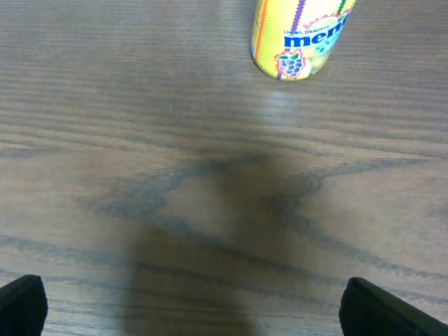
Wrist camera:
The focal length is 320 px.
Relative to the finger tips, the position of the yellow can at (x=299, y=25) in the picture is higher.
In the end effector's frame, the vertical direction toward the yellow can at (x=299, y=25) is up.
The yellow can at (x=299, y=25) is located 166 mm from the end effector's fingertips.
